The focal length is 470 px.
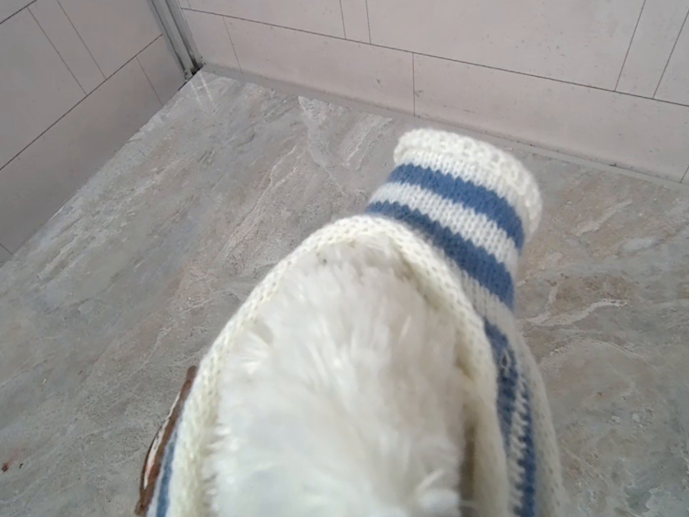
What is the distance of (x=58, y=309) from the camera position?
54.0 centimetres

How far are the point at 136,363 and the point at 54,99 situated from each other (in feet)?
1.281

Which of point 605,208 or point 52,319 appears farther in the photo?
point 52,319

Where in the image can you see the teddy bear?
[339,416]

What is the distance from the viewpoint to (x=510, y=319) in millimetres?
118

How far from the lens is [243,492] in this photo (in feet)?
0.322

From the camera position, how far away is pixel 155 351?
49.0 cm

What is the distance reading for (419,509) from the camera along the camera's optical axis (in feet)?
0.226

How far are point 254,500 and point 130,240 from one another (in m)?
0.544

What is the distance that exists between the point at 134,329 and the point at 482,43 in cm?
48.3

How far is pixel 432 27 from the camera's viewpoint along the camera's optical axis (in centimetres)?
54.5

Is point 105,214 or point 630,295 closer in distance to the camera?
point 630,295

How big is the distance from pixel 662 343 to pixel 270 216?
0.420 meters

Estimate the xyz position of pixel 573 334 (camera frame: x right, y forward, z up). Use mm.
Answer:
(213, 424, -67)

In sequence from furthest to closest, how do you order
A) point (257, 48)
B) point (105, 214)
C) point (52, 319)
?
point (257, 48)
point (105, 214)
point (52, 319)

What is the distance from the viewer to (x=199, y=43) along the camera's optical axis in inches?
30.68

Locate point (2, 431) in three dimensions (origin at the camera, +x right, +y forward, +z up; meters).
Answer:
(-0.324, 0.470, -0.153)

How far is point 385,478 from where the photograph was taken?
71 mm
